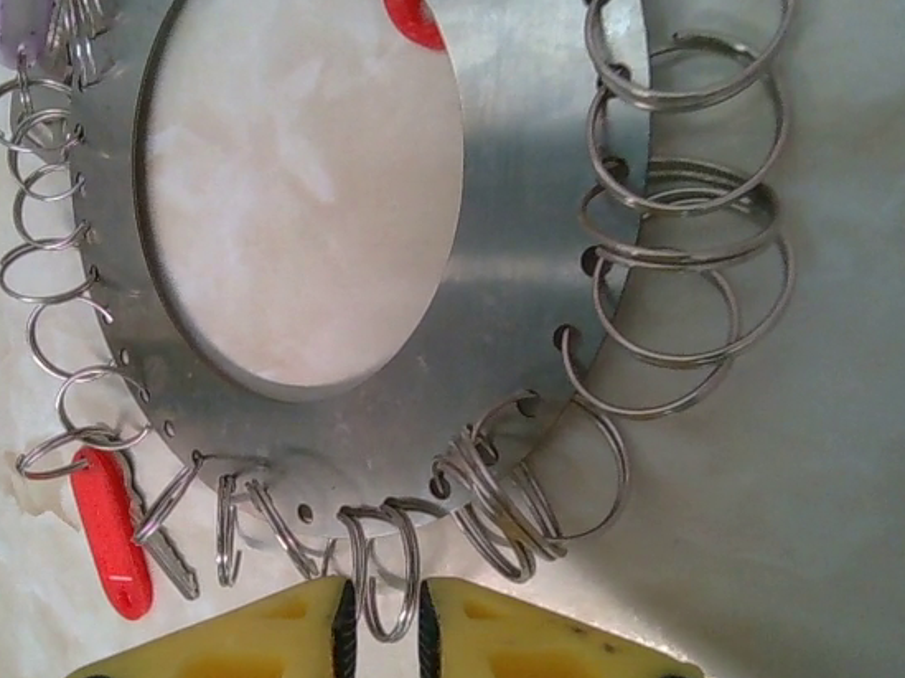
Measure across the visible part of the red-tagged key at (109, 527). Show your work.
True size ≈ 4.9 cm
Edges: (91, 447), (131, 619)
Size in pixels = sqrt((131 - 91)^2 + (619 - 447)^2) = 177 px
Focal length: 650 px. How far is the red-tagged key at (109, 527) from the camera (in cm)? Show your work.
Distance = focal length * true size / size in pixels = 650 * 4.9 / 177 = 18.0 cm
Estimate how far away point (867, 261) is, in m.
0.074
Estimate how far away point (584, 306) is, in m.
0.090
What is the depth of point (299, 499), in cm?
13.0
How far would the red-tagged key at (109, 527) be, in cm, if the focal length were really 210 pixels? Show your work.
Distance = focal length * true size / size in pixels = 210 * 4.9 / 177 = 5.8 cm
